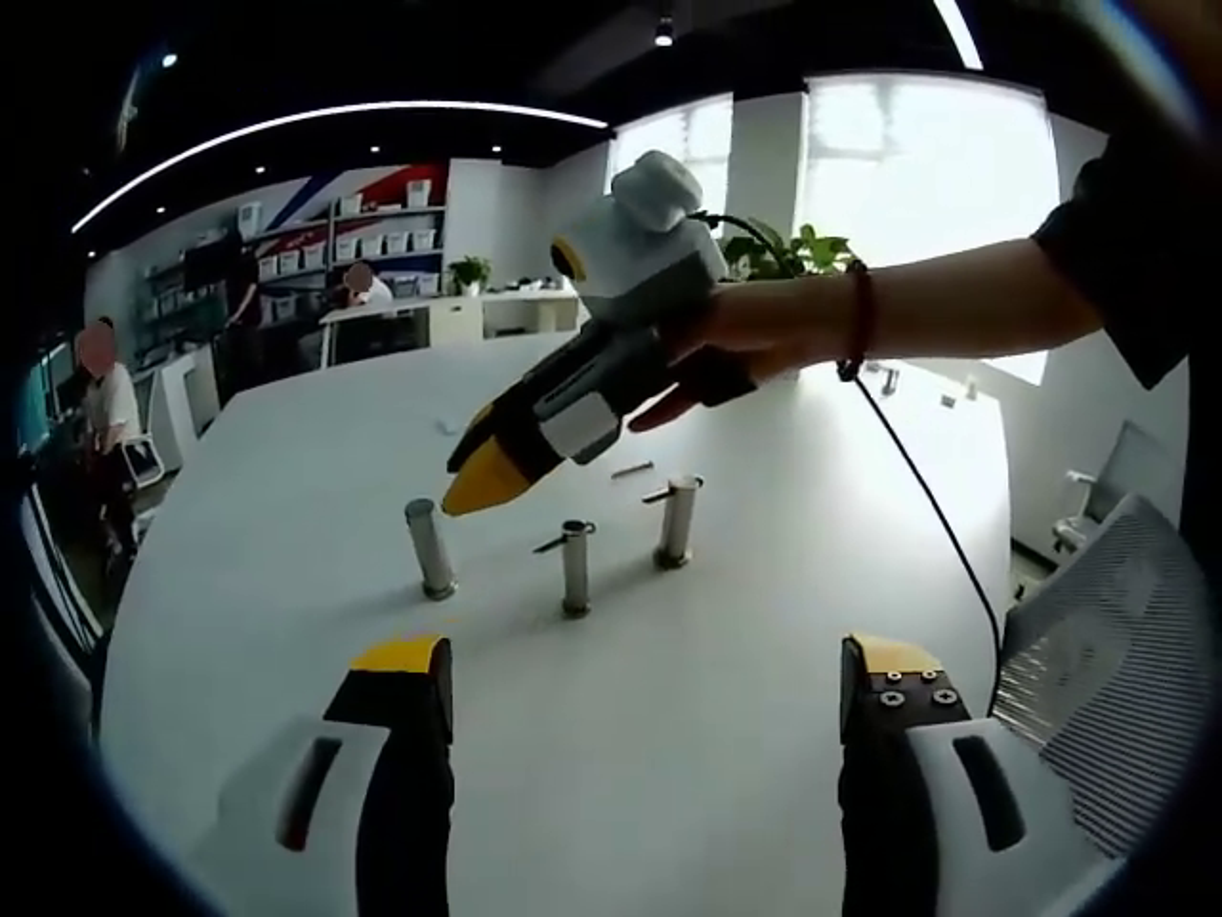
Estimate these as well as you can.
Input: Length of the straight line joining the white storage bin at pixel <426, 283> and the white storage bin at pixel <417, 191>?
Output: Around 133.3 cm, point to point.
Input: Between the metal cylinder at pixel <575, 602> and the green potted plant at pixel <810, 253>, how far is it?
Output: 86.1 cm or so.
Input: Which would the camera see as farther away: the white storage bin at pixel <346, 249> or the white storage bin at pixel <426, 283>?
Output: The white storage bin at pixel <426, 283> is the farther one.
